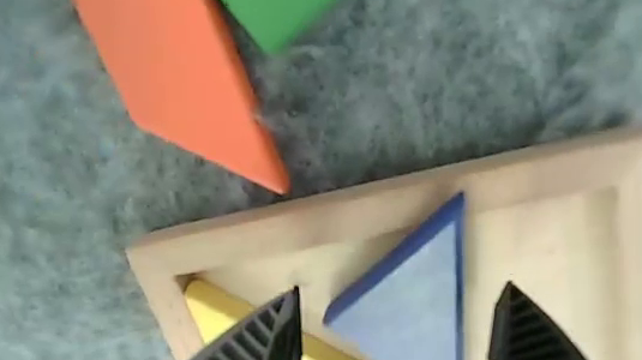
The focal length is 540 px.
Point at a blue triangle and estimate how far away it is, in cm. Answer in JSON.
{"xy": [414, 310], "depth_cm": 12.6}
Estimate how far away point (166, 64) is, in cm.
11.1
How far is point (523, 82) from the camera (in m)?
0.116
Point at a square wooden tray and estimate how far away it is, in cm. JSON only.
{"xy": [552, 178], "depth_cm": 11.6}
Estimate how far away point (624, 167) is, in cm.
11.3
